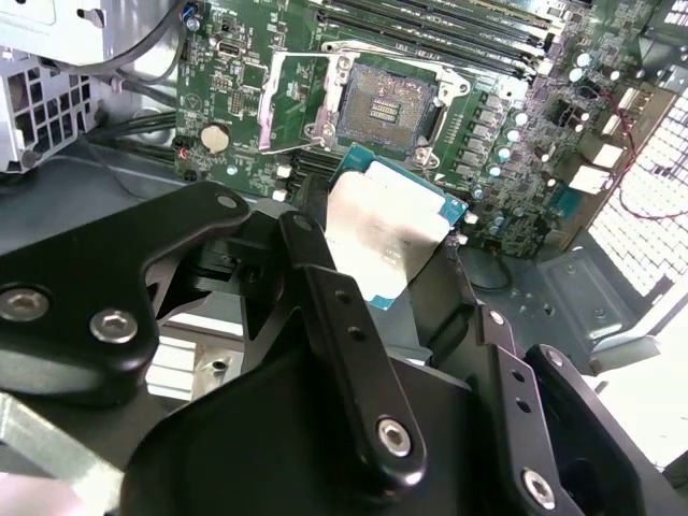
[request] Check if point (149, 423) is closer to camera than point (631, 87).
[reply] Yes.
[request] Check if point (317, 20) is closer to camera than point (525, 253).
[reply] Yes.
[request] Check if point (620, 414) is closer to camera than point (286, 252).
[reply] No.
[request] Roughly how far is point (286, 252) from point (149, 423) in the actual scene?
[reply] 4.7 cm.
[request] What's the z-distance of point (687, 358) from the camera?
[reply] 22.6 cm.
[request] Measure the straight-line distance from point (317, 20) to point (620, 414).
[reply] 30.1 cm.
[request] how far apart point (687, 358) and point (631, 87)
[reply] 17.2 cm.
